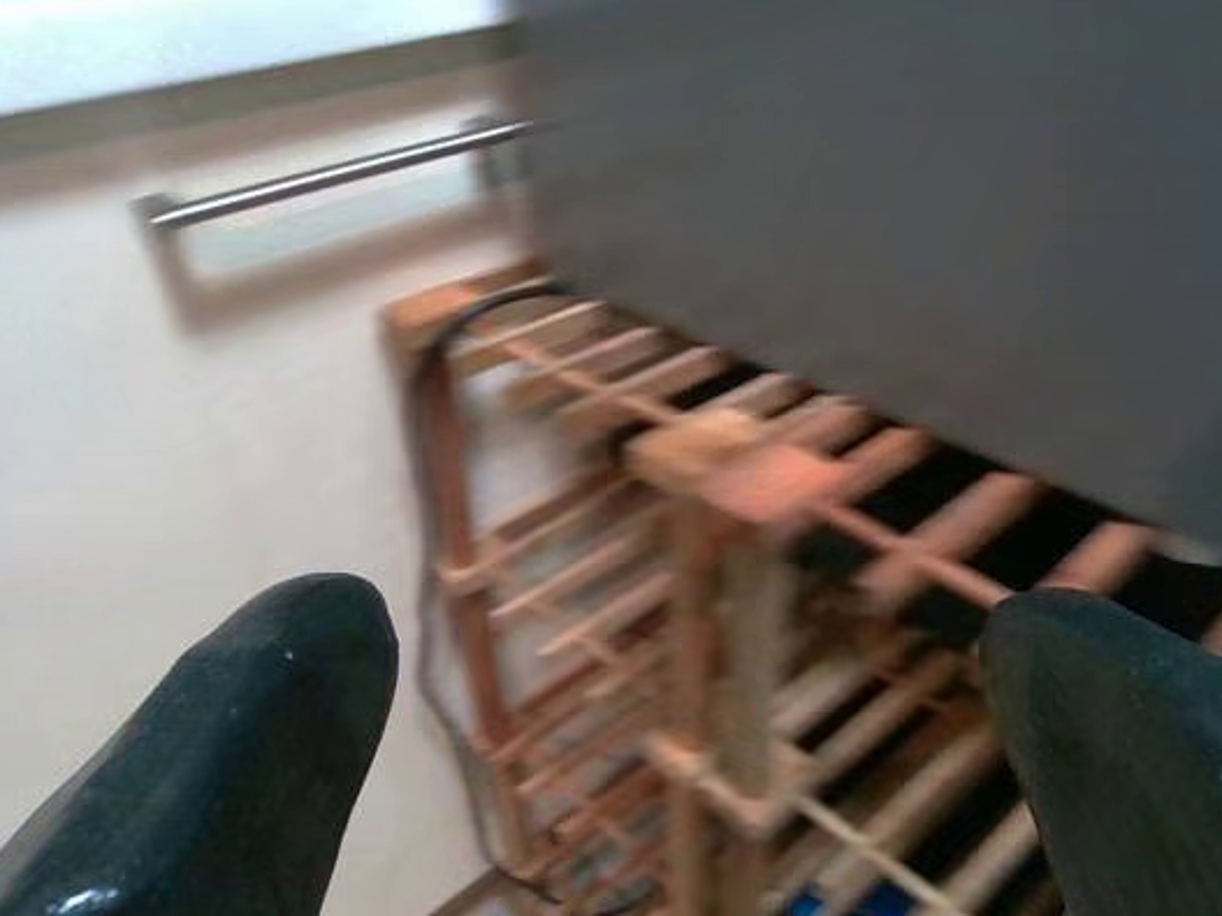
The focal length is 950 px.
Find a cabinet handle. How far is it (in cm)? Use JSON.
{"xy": [168, 214], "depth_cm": 39.5}
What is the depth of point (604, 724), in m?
0.745
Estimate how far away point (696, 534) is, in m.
0.359
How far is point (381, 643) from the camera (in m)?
0.095
